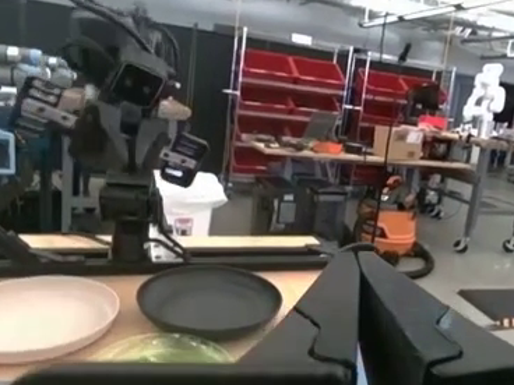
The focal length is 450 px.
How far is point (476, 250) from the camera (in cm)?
393.8
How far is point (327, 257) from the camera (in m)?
0.843
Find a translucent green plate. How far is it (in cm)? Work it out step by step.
Location: (162, 349)
Edge pixels: (104, 348), (224, 348)
Size in the image = 224 - 104 = 120 px
Physical size ≈ 13.1 cm
Depth = focal length * physical size / size in the image = 450 * 13.1 / 120 = 49.1 cm
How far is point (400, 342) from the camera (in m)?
0.069
